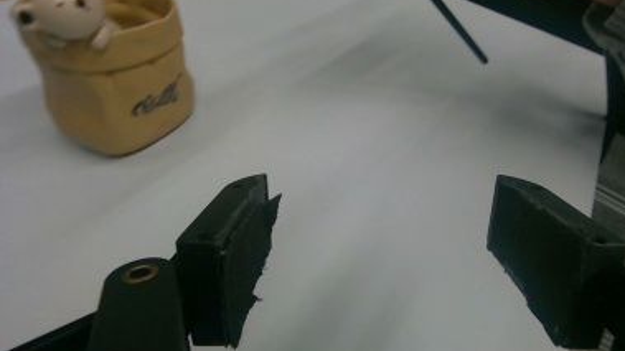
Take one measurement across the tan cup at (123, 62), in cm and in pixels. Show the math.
Real size ≈ 7.8 cm
Endpoints: (45, 91), (180, 42)
Size in pixels = sqrt((180 - 45)^2 + (91 - 42)^2) = 144 px
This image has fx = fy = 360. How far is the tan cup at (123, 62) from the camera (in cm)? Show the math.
Distance from the camera = focal length * real size / size in pixels = 360 * 7.8 / 144 = 19.5 cm
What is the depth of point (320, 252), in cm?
20.9
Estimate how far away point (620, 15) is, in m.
0.248
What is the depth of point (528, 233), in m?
0.086
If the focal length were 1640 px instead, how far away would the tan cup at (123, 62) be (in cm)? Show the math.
Distance from the camera = focal length * real size / size in pixels = 1640 * 7.8 / 144 = 88.8 cm
